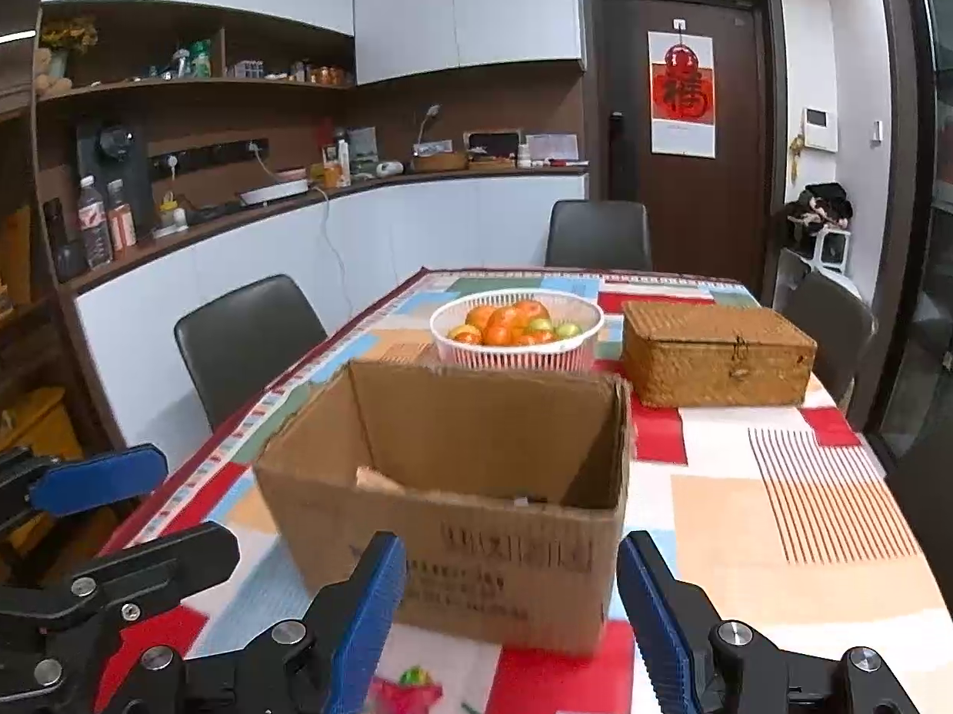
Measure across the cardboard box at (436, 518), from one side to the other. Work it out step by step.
Real size ≈ 19.5 cm
Edges: (425, 626), (452, 367)
Size in the image = √((452 - 425)² + (626 - 367)²) = 260 px
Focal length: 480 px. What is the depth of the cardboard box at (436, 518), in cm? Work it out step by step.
Distance from the camera = focal length × real size / size in the image = 480 × 19.5 / 260 = 36.0 cm
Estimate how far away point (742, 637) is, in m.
0.072
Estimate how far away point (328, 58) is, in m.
1.741
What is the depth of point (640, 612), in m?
0.093
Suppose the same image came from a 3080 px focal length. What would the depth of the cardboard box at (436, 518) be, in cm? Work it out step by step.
Distance from the camera = focal length × real size / size in the image = 3080 × 19.5 / 260 = 231.0 cm
